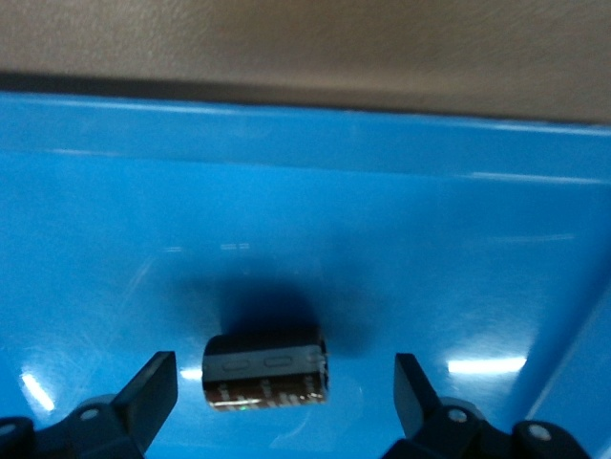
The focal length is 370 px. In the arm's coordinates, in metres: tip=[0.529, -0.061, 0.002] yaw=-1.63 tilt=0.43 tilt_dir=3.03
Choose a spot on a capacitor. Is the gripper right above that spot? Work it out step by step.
Capacitor: at (267, 369)
Where the gripper would land: (285, 373)
Error right in the image ~ -0.004 m
Error up in the image ~ 0.021 m
Image right, in the arm's axes = (cos(yaw), sin(yaw)) = (cos(-1.63), sin(-1.63)) = (-0.059, -0.998)
Image up, in the arm's axes = (-sin(yaw), cos(yaw)) = (0.998, -0.059)
Move = error right * image right + error up * image up = -0.004 * (-0.059, -0.998) + 0.021 * (0.998, -0.059) = (0.021, 0.003) m
Target = tip + move = (0.529, -0.061) + (0.021, 0.003) = (0.550, -0.058) m
Distance to move = sqrt(0.021**2 + 0.003**2) = 0.021 m
Lined up (within 0.02 m)? 0.021 >= 0.02, so no
